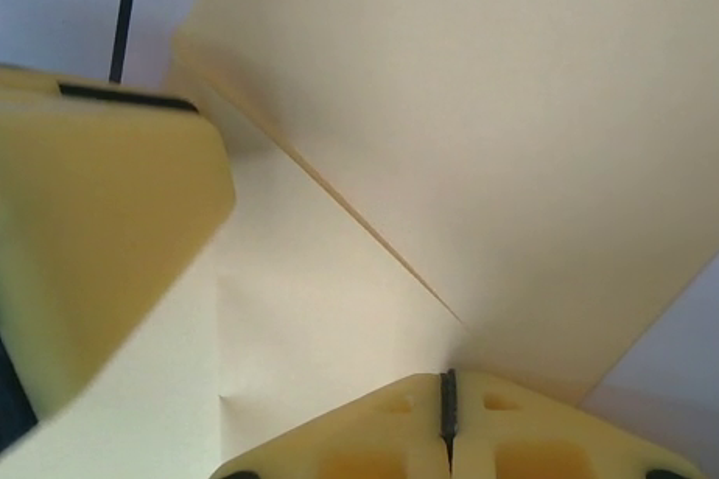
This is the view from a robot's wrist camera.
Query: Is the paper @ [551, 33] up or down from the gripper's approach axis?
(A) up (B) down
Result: A
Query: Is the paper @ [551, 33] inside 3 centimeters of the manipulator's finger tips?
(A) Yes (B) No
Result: B
